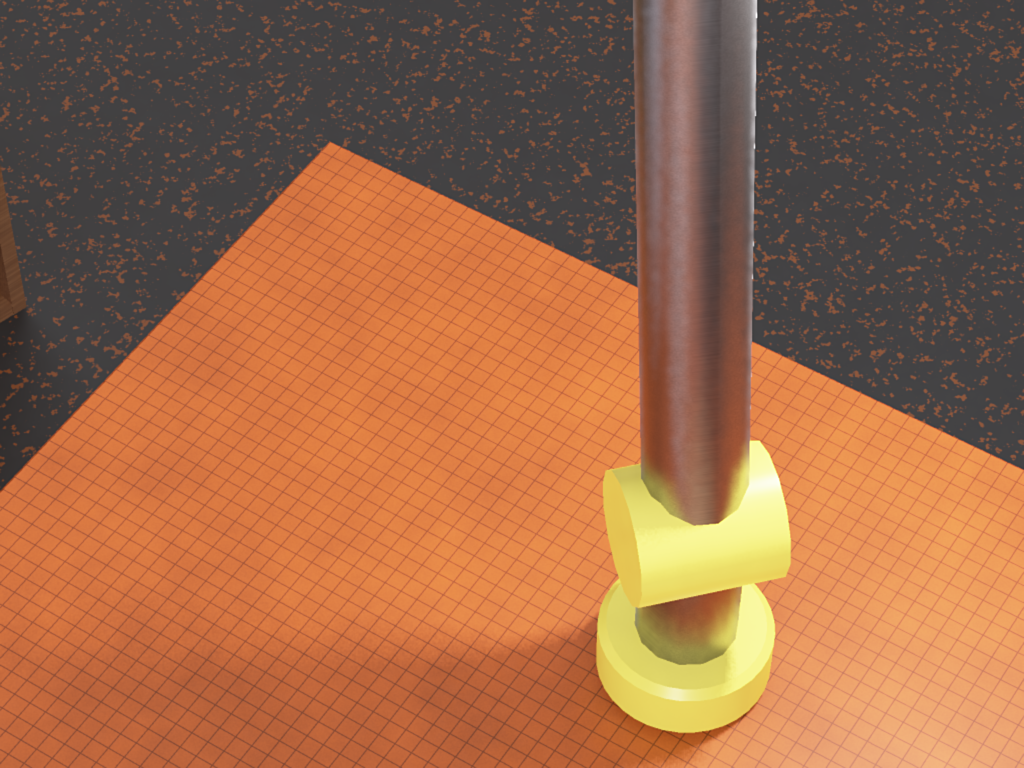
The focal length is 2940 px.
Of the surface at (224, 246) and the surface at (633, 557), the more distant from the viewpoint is the surface at (224, 246).
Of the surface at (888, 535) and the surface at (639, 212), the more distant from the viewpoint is the surface at (888, 535).
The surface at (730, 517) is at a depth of 1.3 m.
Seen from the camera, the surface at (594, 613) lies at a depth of 1.5 m.
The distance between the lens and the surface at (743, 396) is 1.3 m.
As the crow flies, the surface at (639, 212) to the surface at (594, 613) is 0.3 m.
